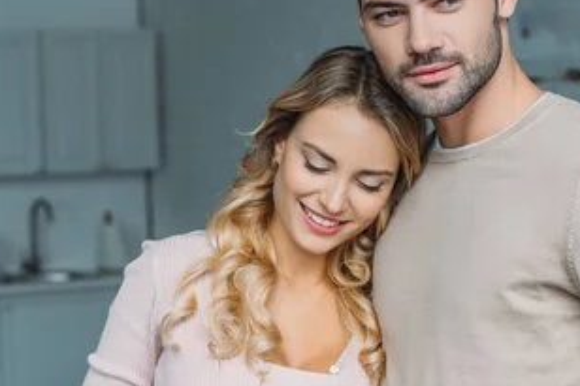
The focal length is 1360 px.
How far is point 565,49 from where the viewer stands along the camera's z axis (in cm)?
402

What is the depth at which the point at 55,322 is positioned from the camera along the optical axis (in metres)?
6.67

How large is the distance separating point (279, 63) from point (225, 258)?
4083mm

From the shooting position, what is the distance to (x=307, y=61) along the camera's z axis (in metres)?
5.58

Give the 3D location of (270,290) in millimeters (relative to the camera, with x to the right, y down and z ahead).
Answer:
(-26, 128, 1783)

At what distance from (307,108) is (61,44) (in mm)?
5408

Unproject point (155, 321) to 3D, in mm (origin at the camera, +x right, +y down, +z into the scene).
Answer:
(-177, 168, 1783)

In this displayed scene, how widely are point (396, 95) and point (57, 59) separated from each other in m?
5.44

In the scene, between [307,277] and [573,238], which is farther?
[307,277]

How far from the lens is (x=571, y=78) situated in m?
3.99

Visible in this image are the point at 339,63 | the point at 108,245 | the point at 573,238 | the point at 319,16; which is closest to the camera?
the point at 573,238

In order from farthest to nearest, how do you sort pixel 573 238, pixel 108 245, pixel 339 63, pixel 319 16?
pixel 108 245 > pixel 319 16 > pixel 339 63 > pixel 573 238

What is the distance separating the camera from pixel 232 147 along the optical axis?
6342 millimetres

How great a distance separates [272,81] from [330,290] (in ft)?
13.6

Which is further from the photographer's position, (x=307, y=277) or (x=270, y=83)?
(x=270, y=83)

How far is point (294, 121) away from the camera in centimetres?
175

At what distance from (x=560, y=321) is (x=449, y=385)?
0.48ft

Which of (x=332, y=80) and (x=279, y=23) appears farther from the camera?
(x=279, y=23)

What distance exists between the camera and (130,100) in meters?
7.08

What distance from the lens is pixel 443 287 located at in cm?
154

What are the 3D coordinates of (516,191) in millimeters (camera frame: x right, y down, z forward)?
(247, -2, 1494)

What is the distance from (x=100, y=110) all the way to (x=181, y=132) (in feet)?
1.43

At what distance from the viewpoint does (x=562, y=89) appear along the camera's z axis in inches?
160
